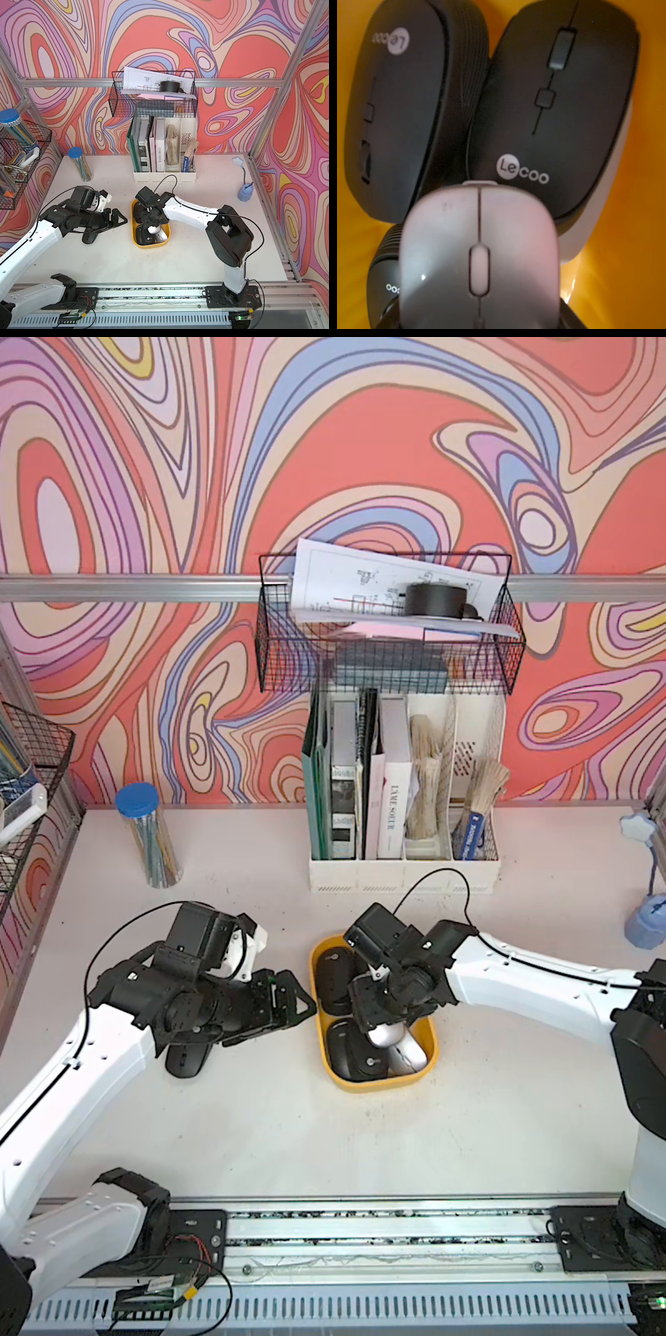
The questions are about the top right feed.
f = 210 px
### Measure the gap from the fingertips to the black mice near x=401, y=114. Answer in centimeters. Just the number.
8.5

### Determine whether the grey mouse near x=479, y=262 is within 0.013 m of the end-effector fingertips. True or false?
false

